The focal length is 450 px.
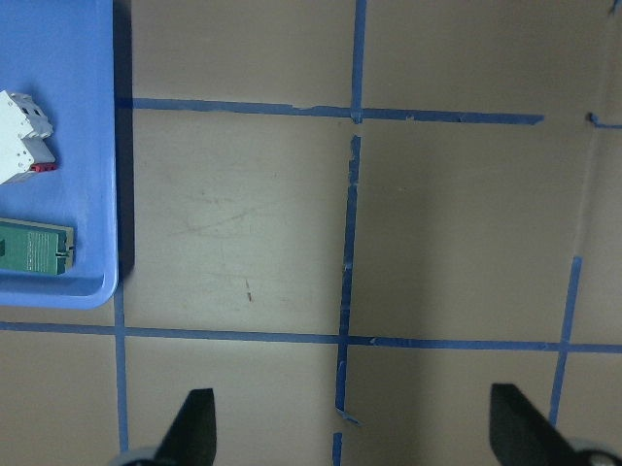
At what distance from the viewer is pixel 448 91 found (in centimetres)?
43.7

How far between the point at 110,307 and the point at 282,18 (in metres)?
0.342

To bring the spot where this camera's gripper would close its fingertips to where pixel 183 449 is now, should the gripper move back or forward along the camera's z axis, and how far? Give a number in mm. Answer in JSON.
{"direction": "back", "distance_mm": 48}

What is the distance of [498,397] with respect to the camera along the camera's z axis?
0.138 m

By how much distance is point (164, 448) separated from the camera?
0.367 ft

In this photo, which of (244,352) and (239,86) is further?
(244,352)

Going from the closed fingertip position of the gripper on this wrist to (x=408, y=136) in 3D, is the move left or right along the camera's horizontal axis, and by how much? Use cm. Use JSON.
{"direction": "right", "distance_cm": 8.1}

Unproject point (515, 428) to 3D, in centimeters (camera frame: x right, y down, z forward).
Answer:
(5.6, 5.5, 12.6)

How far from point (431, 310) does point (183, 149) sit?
0.307 m

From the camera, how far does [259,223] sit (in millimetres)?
461

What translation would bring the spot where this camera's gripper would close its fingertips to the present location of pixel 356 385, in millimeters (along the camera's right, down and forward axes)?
(33, 112, 336)

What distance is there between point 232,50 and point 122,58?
0.105m

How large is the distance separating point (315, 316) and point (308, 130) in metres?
0.195

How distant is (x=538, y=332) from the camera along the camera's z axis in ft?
1.596

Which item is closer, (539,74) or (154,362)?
(539,74)

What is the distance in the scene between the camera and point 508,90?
1.436 feet

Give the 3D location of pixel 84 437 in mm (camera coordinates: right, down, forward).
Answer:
(-262, 233, 506)

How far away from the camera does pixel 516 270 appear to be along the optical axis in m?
0.473

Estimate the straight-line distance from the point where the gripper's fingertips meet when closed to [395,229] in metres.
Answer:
0.317

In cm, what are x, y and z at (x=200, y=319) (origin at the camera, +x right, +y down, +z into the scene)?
(-12.3, 9.4, 48.1)

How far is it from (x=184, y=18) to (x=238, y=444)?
452 mm

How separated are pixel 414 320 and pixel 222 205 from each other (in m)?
0.237

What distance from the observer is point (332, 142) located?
0.446m

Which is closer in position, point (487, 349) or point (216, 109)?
point (216, 109)

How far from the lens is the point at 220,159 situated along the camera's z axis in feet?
1.471
